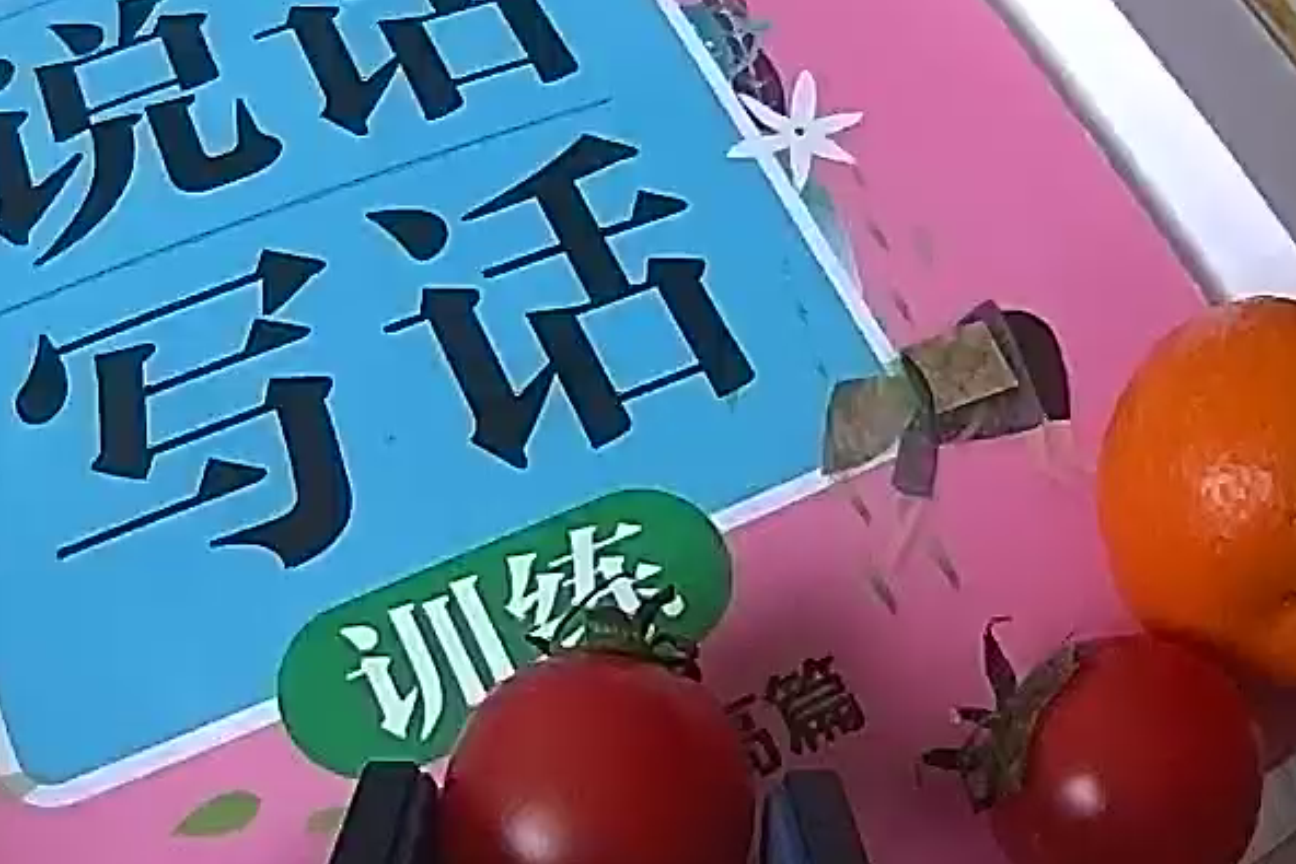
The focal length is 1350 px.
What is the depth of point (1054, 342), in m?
0.168
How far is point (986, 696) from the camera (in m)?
0.147
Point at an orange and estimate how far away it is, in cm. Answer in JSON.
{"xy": [1279, 466], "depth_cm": 12.3}
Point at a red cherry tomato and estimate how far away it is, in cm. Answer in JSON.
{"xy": [598, 792], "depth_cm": 10.8}
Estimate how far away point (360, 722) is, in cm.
13.8
